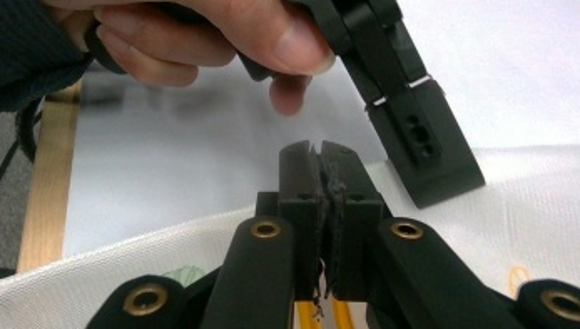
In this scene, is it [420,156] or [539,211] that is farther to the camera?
[539,211]

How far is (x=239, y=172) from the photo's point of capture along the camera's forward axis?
18.7 cm

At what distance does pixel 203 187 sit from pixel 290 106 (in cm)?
6.1

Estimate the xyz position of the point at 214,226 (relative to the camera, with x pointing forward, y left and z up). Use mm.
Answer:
(155, 32, -26)

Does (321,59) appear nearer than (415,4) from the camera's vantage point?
Yes

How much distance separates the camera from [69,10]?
138 mm

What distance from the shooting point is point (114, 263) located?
0.14 m

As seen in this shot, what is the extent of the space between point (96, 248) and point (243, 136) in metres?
0.09

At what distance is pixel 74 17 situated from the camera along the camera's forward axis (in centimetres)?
14.4

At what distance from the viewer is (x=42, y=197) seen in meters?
0.17

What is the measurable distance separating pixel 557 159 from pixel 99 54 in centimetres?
26.1

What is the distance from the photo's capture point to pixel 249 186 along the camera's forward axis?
183mm

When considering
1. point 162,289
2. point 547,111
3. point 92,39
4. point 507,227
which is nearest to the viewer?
point 162,289

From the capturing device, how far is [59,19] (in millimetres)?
138

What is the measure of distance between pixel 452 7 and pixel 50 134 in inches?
13.16

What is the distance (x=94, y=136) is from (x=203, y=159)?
0.192 feet

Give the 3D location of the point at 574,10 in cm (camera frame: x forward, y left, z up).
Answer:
(36.6, -28.3, 15.4)

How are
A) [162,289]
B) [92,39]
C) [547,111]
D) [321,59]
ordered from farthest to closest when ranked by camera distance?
[547,111], [92,39], [321,59], [162,289]

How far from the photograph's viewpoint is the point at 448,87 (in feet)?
0.84

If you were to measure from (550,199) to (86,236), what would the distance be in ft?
0.78

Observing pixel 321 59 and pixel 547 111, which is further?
pixel 547 111

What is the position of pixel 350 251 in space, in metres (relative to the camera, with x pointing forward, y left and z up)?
(0.077, -0.013, -0.018)

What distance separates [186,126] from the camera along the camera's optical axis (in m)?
0.20
